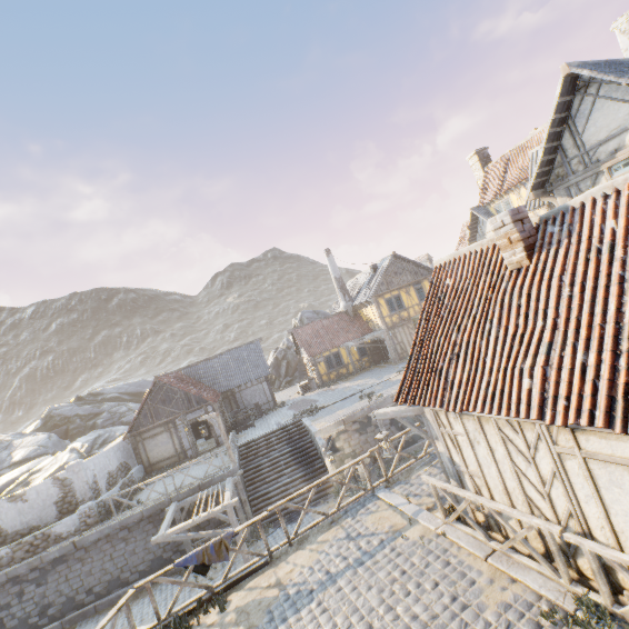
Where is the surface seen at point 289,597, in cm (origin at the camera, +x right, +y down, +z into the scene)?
(-58, 640, 831)

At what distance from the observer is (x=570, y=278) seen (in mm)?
6234

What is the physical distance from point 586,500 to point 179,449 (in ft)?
77.4

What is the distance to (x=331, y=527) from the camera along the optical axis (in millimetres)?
10382

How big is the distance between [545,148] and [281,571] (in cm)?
1464

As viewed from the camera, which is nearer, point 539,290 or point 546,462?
point 546,462

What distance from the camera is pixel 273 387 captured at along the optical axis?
40.8 meters

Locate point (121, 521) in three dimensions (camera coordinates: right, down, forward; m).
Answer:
(-9.42, 10.07, 17.60)

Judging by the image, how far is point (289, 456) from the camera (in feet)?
71.5

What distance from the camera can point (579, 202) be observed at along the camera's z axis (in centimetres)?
673

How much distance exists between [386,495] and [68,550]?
16.1m

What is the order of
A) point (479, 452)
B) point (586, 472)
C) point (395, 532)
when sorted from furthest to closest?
point (395, 532) > point (479, 452) > point (586, 472)

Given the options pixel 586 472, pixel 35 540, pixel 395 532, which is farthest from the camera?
pixel 35 540

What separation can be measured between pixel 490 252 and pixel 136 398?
42884 millimetres

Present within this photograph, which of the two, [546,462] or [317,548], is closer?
[546,462]

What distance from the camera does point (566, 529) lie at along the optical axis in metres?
6.07

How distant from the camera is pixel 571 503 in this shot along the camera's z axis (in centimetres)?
576

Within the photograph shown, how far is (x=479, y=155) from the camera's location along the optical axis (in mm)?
30918

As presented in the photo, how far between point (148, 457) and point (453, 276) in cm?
2293

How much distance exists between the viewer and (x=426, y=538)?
28.0 feet

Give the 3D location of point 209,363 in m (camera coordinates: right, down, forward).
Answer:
(-9.24, 4.29, 31.21)

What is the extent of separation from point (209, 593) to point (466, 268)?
10.5m

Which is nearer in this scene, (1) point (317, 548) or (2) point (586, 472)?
(2) point (586, 472)
